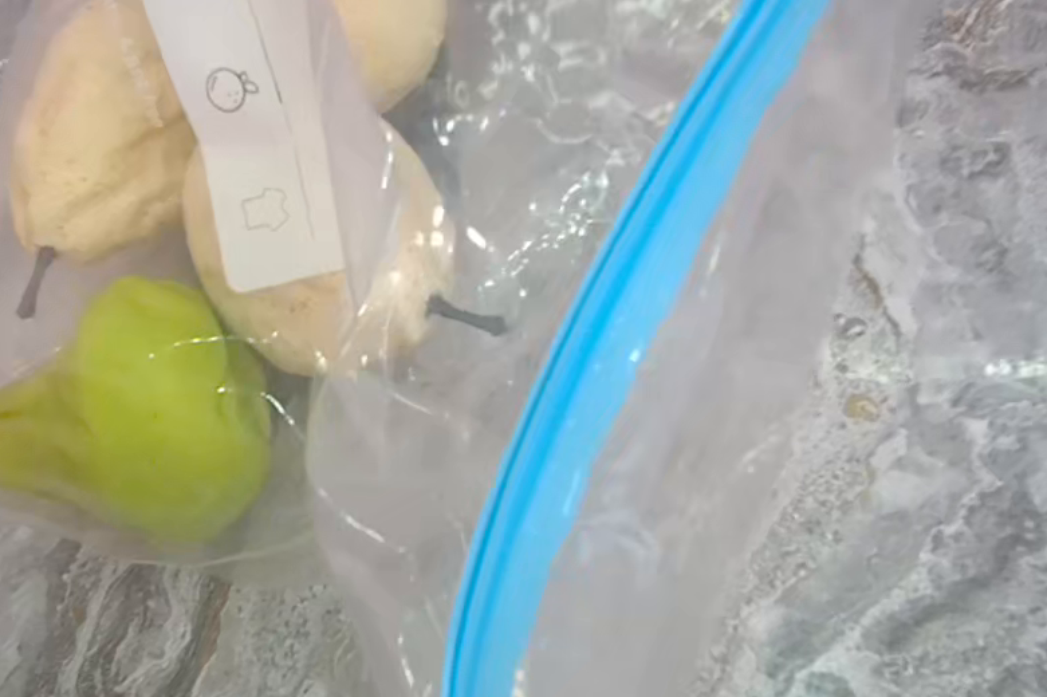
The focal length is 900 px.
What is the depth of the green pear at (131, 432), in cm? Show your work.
Real span ≈ 6.3 cm
Edges: (59, 352), (222, 533)
Span in pixels = √((222 - 59)² + (533 - 352)²) = 244 px
Distance = focal length · real span / span in pixels = 900 · 6.3 / 244 = 23.2 cm
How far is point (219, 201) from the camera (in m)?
0.206
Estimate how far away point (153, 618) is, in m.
0.281
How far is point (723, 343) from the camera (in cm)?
25.8
